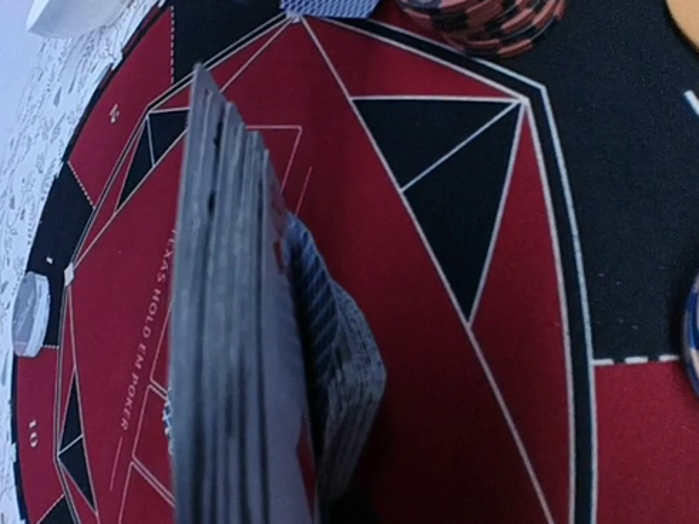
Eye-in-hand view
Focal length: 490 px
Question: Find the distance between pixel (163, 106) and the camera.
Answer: ~23.1 centimeters

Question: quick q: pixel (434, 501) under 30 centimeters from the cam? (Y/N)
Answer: Y

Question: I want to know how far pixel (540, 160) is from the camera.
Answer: ~11.1 centimeters

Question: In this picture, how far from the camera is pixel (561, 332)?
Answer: ~10.0 centimeters

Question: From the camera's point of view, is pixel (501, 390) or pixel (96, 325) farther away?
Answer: pixel (96, 325)

